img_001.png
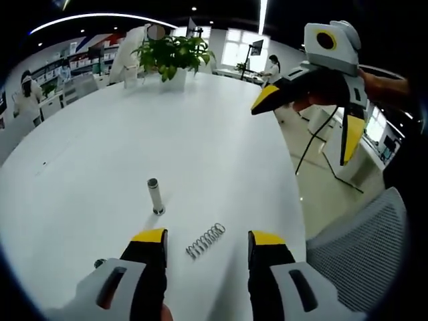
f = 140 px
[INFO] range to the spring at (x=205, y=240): 15.3 centimetres
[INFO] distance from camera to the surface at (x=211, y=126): 37.0 centimetres
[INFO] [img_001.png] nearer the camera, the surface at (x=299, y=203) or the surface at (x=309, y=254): the surface at (x=309, y=254)
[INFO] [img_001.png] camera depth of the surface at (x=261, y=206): 20.3 centimetres
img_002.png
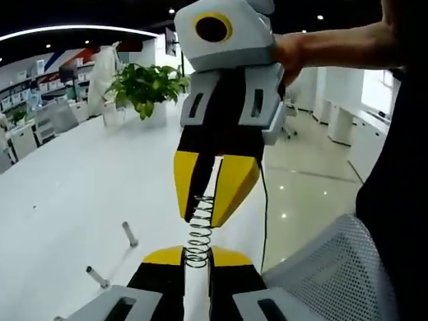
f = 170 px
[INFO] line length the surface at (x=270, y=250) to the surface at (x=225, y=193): 125.8 centimetres
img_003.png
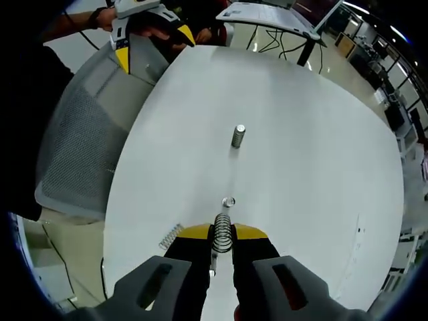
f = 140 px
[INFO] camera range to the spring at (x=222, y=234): 10.6 centimetres
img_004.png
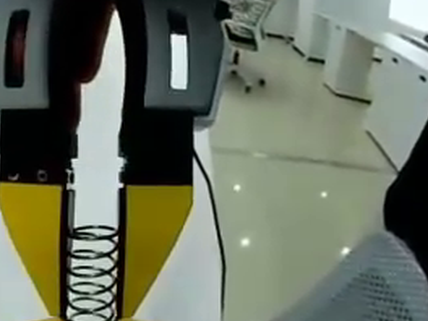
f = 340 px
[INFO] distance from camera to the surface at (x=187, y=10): 10.5 centimetres
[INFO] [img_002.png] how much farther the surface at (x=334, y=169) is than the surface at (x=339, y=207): 62.6 centimetres
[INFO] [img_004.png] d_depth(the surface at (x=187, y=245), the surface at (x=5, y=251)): 6.9 centimetres
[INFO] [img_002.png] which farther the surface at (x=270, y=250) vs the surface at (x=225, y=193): the surface at (x=270, y=250)
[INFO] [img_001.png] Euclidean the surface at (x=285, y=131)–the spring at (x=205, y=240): 291.8 centimetres
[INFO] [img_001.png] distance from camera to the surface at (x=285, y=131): 250.5 centimetres
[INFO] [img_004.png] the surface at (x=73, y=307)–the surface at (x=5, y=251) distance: 25.5 centimetres
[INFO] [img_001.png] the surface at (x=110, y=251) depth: 11.6 centimetres
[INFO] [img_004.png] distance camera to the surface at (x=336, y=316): 20.2 centimetres
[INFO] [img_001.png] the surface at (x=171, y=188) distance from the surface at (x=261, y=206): 14.1 centimetres
